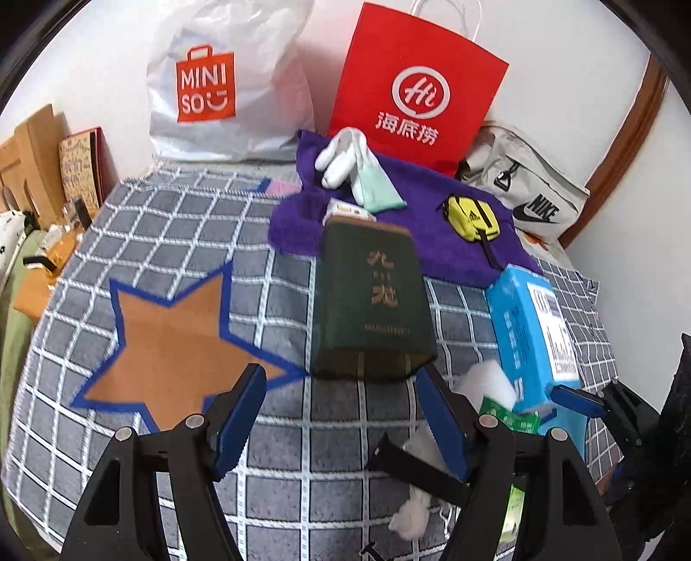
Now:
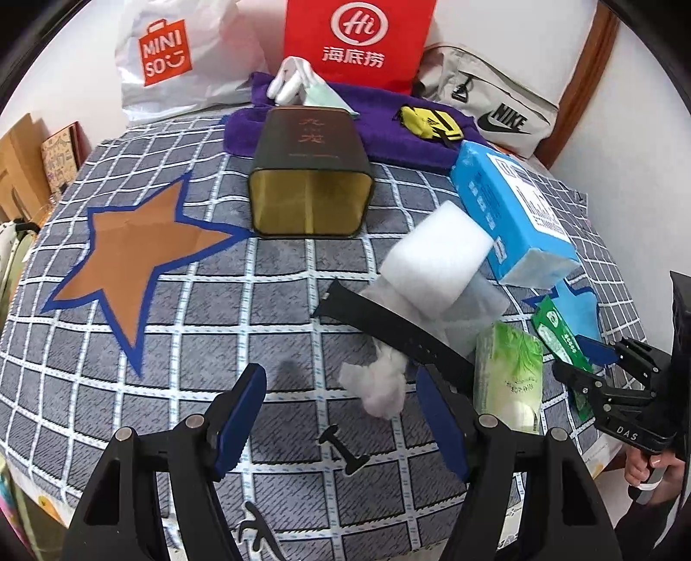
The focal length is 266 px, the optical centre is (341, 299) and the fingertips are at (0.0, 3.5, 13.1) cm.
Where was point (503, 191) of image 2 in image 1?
[535, 334]
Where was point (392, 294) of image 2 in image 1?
[430, 447]
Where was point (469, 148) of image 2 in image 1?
[512, 276]
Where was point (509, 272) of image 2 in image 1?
[522, 411]
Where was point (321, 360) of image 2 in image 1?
[368, 499]
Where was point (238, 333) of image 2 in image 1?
[301, 479]
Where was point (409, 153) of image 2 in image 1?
[455, 273]
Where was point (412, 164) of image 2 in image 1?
[454, 280]
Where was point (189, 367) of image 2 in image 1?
[255, 501]
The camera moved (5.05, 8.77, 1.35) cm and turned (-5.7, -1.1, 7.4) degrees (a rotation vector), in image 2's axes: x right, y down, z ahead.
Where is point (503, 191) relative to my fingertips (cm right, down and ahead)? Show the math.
Same point in image 1: (535, 334)
Lens distortion: too large to triangulate
Depth by eye ≈ 19.0 cm
Right of the camera ≈ 14.5 cm
Down from the camera ≈ -9.7 cm
Offset = (right, down, depth) − fingertips = (14.5, -9.7, 19.0) − (0.0, 3.5, 13.1) = (14.5, -13.2, 5.9) cm
If I closed now, would that point be between the fingertips? no
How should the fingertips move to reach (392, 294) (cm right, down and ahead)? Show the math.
Same point in image 1: (430, 447)
Lens distortion: too large to triangulate
Depth by eye ≈ 16.8 cm
Right of the camera = (x − centre x) × depth / focal length = (392 − 341) × 16.8 / 266 = 3.2 cm
Down from the camera = (y − centre y) × depth / focal length = (294 − 299) × 16.8 / 266 = -0.3 cm
Offset = (right, down, depth) − fingertips = (3.2, -0.3, 16.8) − (0.0, 3.5, 13.1) = (3.2, -3.8, 3.7) cm
If I closed now, would that point be between the fingertips? no
